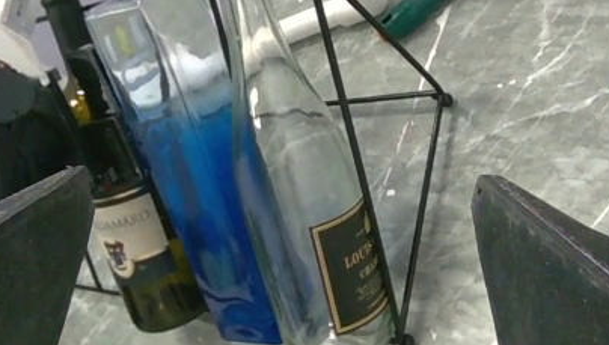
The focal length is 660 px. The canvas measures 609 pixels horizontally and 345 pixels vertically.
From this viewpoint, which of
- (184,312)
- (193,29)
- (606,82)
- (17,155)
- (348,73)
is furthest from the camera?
(348,73)

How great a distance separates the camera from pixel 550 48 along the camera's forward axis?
500 millimetres

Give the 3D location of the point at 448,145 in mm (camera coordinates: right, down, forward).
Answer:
(115, -22, 523)

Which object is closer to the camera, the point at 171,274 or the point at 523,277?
the point at 523,277

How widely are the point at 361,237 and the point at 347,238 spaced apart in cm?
1.2

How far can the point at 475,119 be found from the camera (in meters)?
0.518

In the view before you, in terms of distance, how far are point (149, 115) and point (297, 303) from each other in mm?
162

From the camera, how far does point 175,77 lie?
17.41 inches

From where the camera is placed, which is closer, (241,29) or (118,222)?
(241,29)

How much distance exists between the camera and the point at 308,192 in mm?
412

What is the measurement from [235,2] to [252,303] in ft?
0.743

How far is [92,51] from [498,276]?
1.222 ft

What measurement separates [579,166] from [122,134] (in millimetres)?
323

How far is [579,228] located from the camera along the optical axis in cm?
10.9

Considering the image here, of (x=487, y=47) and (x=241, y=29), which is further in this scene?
(x=487, y=47)

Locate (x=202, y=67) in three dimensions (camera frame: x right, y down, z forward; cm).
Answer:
(-7.0, -7.3, 44.4)

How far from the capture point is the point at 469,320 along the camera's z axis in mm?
468

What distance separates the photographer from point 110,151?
468mm

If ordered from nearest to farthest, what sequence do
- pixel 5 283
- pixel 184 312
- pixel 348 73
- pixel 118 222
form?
1. pixel 5 283
2. pixel 118 222
3. pixel 184 312
4. pixel 348 73

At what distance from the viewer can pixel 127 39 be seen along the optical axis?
429mm

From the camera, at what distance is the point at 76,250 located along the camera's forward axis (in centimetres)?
14.3

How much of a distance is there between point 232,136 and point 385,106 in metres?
0.180

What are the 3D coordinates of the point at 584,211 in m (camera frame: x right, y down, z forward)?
(0.189, 0.026, 0.447)
